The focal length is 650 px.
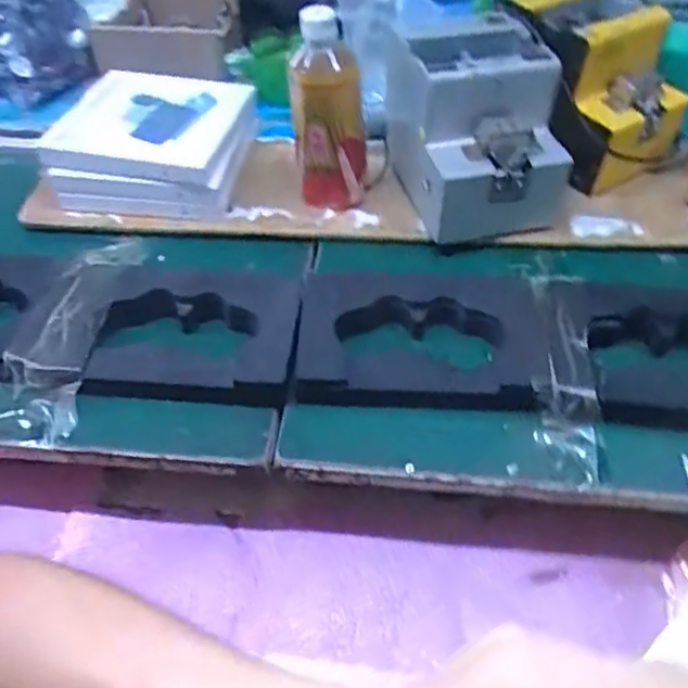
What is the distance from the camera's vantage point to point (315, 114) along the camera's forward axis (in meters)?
0.612

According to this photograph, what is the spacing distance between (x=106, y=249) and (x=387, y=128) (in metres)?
0.318

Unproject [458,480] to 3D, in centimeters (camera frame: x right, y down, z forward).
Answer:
(8.4, 10.0, 47.7)

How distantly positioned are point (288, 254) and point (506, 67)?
0.859 feet

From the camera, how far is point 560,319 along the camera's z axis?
0.537 m

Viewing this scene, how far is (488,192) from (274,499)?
346 mm

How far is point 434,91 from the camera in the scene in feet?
1.920

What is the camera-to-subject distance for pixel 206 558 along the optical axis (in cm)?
54.0

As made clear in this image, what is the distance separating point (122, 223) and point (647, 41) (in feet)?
1.869

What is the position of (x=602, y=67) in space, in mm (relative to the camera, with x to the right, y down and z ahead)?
(259, -276, 654)

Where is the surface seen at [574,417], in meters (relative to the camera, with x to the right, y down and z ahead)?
(0.175, 0.056, 0.492)

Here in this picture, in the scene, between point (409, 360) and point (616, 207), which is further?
point (616, 207)

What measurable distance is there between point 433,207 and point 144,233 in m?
0.291

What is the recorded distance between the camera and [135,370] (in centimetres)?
52.7

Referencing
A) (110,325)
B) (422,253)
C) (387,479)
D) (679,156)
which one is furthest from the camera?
(679,156)

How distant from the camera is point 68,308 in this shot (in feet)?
1.799

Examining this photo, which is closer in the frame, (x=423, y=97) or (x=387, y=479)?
(x=387, y=479)

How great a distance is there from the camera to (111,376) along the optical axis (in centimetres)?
52.3

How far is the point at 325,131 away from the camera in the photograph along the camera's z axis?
0.633 m

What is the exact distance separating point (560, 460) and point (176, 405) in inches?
11.82

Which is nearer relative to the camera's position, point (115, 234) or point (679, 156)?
point (115, 234)

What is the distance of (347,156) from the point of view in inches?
26.12

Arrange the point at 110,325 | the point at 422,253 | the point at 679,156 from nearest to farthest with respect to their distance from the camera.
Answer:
1. the point at 110,325
2. the point at 422,253
3. the point at 679,156
